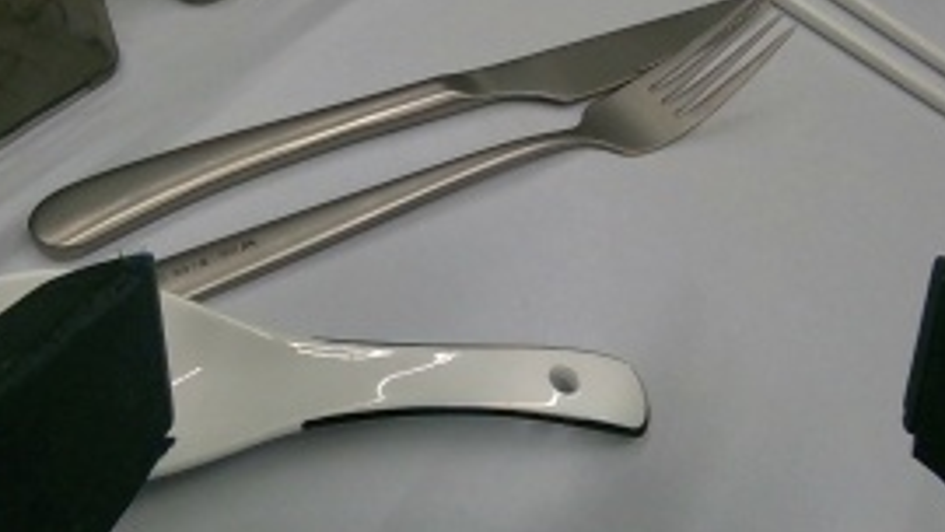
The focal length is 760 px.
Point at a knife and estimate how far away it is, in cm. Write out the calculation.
Pixel: (575, 71)
Edges: (33, 230), (723, 19)
Span in pixels = √((723 - 33)² + (230 - 19)²) = 722 px
True span ≈ 20.8 cm
Depth = focal length · true span / span in pixels = 760 · 20.8 / 722 = 21.9 cm
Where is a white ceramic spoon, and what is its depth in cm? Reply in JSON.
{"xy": [264, 383], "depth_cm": 15.0}
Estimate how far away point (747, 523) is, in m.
0.145
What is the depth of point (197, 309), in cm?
15.5
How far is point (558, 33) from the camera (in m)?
0.239
